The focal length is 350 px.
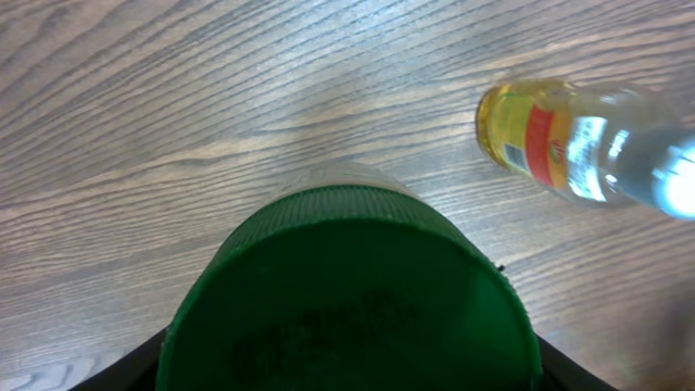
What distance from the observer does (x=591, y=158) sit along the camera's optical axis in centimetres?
14.9

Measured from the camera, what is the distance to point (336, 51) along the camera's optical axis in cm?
25.7

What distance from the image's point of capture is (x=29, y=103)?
10.57 inches

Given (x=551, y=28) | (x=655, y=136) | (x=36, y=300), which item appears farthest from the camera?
(x=36, y=300)

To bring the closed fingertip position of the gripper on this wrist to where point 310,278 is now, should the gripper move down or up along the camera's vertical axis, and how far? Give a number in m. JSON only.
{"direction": "up", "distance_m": 0.020}

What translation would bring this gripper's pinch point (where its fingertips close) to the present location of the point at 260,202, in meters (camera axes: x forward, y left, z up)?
(0.198, 0.073, 0.029)

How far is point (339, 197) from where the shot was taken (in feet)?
0.218

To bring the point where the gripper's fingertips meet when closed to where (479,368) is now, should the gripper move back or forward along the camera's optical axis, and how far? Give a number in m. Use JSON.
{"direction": "back", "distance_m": 0.032}

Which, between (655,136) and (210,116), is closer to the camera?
(655,136)

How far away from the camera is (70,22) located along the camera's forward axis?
25.1cm

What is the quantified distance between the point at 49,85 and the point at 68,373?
10.95 inches

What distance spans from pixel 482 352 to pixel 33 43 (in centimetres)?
34.8

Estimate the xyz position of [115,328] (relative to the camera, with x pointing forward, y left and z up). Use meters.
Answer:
(0.332, 0.221, -0.125)

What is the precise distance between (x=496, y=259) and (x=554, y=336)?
0.350 ft

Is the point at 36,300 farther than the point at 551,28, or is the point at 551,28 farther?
the point at 36,300

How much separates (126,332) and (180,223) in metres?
0.133

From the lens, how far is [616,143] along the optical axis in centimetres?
13.9

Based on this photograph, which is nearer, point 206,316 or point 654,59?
point 206,316

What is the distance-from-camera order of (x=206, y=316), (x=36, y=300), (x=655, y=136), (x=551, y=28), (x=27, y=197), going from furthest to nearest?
(x=36, y=300), (x=27, y=197), (x=551, y=28), (x=655, y=136), (x=206, y=316)

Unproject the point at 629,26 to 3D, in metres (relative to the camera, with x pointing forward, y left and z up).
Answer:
(0.252, -0.203, 0.123)

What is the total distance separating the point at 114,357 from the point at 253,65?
0.312 meters

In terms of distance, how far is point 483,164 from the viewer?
0.284 metres

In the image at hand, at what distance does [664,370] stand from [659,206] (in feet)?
1.128

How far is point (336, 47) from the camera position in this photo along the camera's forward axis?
10.10 inches

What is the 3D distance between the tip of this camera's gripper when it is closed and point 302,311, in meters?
0.040

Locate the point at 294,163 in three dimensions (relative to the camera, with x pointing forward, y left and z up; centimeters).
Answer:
(28.2, 4.3, 2.6)

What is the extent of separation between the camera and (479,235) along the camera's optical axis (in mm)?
303
